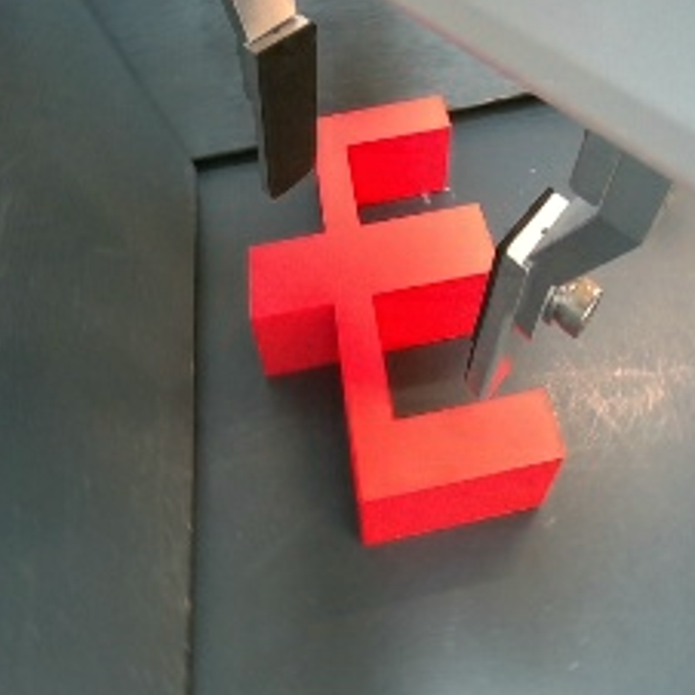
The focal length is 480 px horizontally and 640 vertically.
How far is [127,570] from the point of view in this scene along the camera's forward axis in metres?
0.149

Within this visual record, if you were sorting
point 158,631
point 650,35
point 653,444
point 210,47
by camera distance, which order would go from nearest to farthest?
point 650,35
point 158,631
point 653,444
point 210,47

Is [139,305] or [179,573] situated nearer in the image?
[179,573]

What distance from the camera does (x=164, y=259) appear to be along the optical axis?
219mm

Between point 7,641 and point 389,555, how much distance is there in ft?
0.372

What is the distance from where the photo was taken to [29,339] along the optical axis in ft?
0.516

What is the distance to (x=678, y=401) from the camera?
0.194 m

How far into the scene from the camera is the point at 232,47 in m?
0.266

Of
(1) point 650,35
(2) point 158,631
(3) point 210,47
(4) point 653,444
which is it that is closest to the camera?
(1) point 650,35

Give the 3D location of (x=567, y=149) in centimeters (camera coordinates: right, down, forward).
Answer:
(12.3, -8.3, 26.8)

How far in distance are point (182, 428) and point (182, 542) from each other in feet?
0.114

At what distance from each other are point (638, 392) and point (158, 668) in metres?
0.194

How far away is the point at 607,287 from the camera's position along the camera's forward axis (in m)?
0.222

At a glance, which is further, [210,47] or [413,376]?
[210,47]

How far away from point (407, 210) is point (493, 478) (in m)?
0.130

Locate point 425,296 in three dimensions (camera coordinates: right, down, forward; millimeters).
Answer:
(32, -15, 195)

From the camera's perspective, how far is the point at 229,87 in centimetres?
26.9

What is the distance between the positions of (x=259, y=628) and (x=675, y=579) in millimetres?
143

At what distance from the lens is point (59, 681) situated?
0.125m

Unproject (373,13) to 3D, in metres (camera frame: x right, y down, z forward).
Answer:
(0.015, -0.140, 0.268)

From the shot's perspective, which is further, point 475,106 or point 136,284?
point 475,106

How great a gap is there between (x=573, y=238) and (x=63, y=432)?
0.153 metres

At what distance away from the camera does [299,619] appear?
164mm
